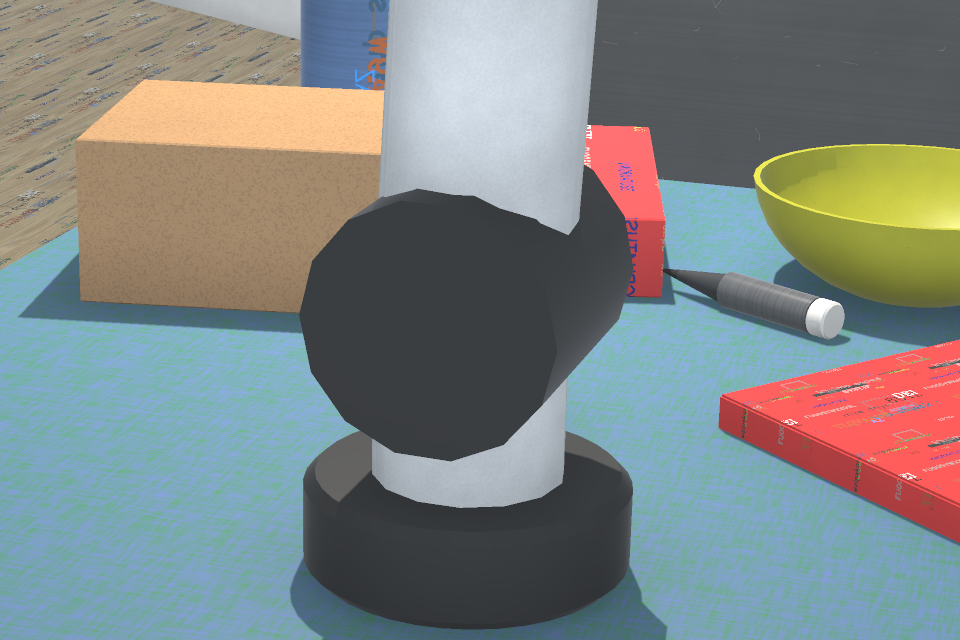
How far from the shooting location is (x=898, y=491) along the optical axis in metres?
0.859

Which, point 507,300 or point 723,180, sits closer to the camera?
point 507,300

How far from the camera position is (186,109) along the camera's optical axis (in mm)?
1114

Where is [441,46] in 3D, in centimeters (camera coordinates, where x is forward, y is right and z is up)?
(72.1, -1.2, 8.6)

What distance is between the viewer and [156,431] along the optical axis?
3.027ft

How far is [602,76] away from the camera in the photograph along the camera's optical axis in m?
1.519

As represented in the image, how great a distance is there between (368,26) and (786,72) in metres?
0.356

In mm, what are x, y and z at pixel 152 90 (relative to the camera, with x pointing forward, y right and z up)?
(1151, -163, 115)

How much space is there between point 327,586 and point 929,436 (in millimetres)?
260

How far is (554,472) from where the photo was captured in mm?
783

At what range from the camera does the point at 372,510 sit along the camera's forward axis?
763mm

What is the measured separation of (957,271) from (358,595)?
406mm

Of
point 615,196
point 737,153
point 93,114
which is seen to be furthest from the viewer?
point 93,114

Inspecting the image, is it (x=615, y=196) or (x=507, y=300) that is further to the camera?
(x=615, y=196)

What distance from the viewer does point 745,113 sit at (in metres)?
1.498

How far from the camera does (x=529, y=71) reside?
72.2 centimetres
